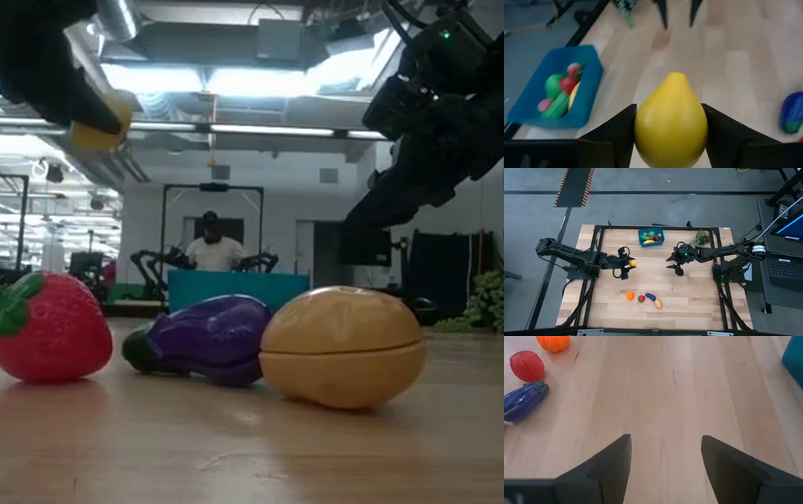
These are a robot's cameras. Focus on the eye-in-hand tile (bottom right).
depth from camera for the purple eggplant at (520, 401)
Tell me briefly.
Roughly 0.231m from the viewpoint.

what is distance between the table at (682, 384) and the purple eggplant at (520, 401)
Tell me briefly.
They're about 0.219m apart.

Figure out the depth difference between the red strawberry at (527, 365) and the closer spot at pixel (703, 465)
Tell me briefly.
0.056m more distance.

Report the depth value at the spot at pixel (647, 491). Tell me briefly.
0.191m or so.

Find the distance between the table at (682, 384) and the camera. Tell me briefly.
0.262m.

Which one is less deep in the scene, the spot at pixel (740, 371) or the spot at pixel (549, 474)? Tell me briefly.
The spot at pixel (549, 474), it seems.

How far into the scene is the spot at pixel (734, 338), counting from the camera? Tell me briefly.
I'd estimate 0.303m.

Which has the larger distance to the camera, the spot at pixel (795, 448) or the spot at pixel (696, 378)? Tell me briefly.
The spot at pixel (696, 378) is the more distant one.

